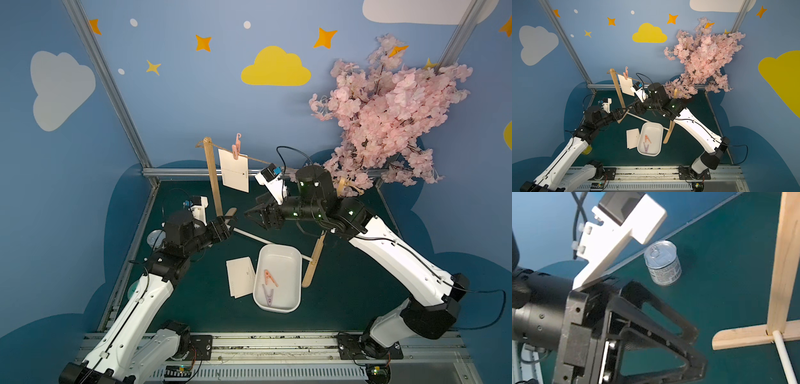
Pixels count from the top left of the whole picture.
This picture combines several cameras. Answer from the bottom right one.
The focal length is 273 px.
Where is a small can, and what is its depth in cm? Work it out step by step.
Pixel: (662, 262)
Opposite edges: (647, 267), (679, 259)
Size in pixels = √((679 - 647)² + (267 - 259)²) = 33 px
Physical size ≈ 7.0 cm
Distance from the camera = focal length · physical size / size in pixels = 273 · 7.0 / 33 = 57.9 cm
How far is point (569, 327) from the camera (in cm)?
20.8
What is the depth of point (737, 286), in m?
0.577
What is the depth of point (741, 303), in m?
0.551
